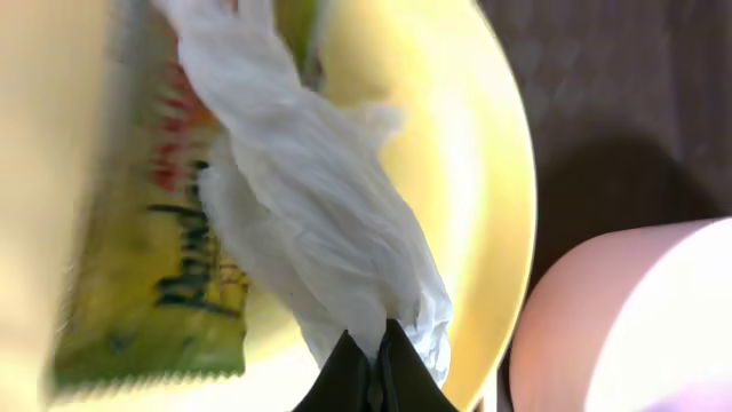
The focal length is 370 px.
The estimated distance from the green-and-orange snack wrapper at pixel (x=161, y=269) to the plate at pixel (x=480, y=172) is 9.9cm.
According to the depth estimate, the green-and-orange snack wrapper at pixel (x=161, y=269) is 9.7cm from the camera.
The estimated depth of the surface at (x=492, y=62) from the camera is 10.7cm.
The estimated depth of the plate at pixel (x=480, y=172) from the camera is 12.3cm.
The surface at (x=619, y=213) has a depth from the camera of 15.7cm.
